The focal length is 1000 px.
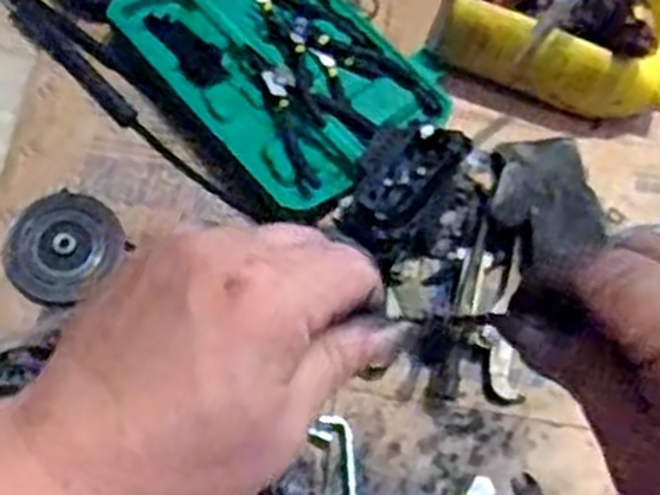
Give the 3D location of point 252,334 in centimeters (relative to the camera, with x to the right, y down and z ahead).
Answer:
(-2.2, 2.4, 27.8)

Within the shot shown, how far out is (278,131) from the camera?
93.1cm

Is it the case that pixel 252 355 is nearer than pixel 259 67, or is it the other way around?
pixel 252 355

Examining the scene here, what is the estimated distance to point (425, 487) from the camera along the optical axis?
0.81m

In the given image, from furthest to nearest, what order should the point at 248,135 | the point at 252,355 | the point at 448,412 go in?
the point at 248,135 → the point at 448,412 → the point at 252,355

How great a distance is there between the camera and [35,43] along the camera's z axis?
1.02m

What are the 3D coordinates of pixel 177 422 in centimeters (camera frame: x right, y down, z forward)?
(-4.2, 4.8, 27.3)

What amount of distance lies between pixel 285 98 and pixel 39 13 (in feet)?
0.98

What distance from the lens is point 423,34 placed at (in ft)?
3.33

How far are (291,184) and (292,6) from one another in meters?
0.22

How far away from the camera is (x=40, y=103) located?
96.8cm

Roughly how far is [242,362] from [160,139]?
70.8 cm

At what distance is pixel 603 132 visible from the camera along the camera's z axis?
992 mm

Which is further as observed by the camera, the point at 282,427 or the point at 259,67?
the point at 259,67

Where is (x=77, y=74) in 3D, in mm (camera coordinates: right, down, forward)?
(-251, -172, 985)

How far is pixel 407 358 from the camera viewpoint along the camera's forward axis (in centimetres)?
85.5

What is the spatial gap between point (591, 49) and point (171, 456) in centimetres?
72.3

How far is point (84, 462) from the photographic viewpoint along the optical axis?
10.60 inches

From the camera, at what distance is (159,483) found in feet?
0.90

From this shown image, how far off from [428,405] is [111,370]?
1.913 ft

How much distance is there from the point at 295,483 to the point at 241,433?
0.49 meters

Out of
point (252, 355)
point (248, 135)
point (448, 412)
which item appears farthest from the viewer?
point (248, 135)

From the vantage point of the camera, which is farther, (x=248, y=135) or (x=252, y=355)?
(x=248, y=135)
